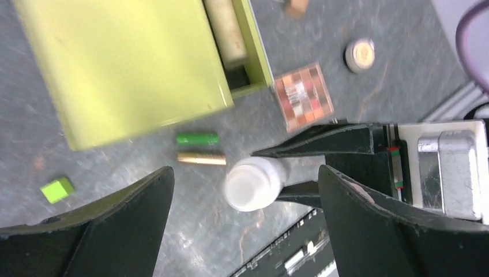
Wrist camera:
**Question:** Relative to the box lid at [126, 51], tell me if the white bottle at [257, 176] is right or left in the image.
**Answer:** right

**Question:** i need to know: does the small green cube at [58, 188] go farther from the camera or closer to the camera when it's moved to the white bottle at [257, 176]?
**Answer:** closer

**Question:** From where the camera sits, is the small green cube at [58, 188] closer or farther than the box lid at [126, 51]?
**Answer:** farther

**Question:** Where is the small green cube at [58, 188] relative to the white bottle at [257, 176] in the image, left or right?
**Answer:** left

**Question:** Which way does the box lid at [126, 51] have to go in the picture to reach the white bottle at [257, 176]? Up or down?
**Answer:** down

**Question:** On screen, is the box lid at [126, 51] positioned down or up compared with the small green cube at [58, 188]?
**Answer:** up

